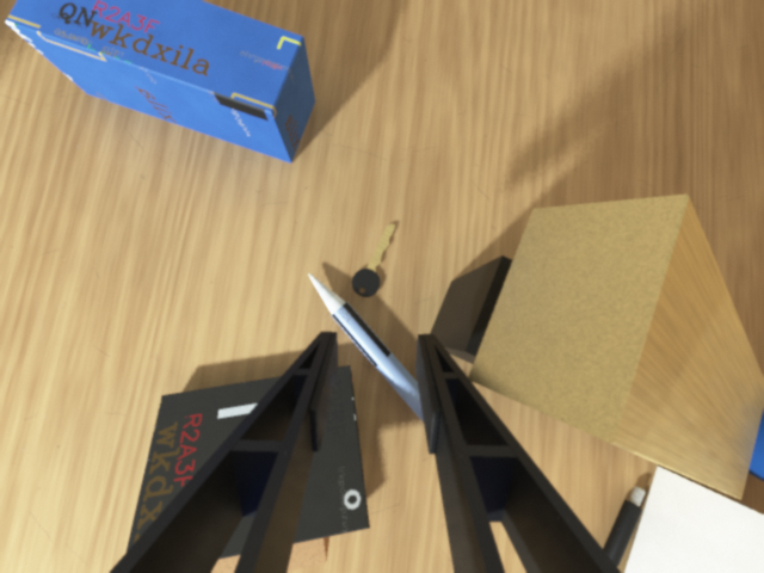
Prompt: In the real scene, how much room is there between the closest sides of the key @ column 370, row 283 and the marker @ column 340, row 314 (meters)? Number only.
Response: 0.008

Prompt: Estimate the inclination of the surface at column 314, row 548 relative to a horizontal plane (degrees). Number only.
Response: 0

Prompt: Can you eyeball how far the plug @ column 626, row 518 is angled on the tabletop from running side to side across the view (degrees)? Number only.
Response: 59

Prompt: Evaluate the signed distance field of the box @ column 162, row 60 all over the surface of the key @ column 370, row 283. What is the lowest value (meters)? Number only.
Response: 0.076

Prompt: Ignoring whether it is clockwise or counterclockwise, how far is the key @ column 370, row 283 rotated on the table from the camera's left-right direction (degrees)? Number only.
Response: 74

